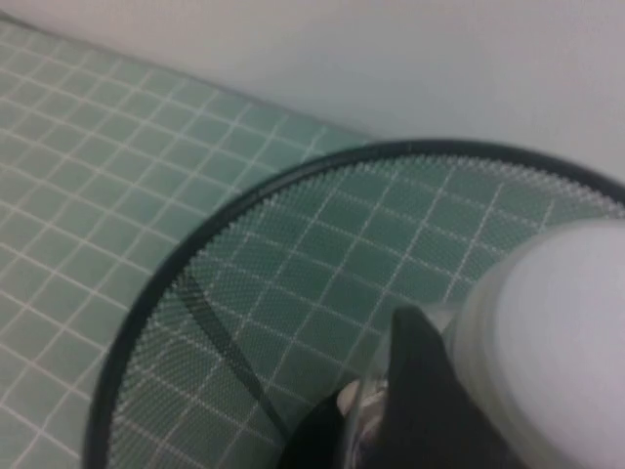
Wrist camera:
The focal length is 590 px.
(1) Relative to the camera, is the surface at (258, 145) nearer than the surface at (79, 444)? Return JSON.
Solution: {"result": false}
(2) Between the surface at (288, 16) and the surface at (96, 98), what's closest to the camera? Return JSON.
Solution: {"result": "surface at (288, 16)"}
(3) Camera-to-surface at (195, 173) range (centimeters)? Return JSON.
Solution: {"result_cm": 62.7}
(4) What is the distance between the camera and the surface at (617, 172) (centimeters)? Return JSON.
Solution: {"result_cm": 45.7}
(5) Compute the depth of the surface at (62, 357) in camera coordinates. Report lengths in centimeters. Return JSON.
Solution: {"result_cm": 52.0}
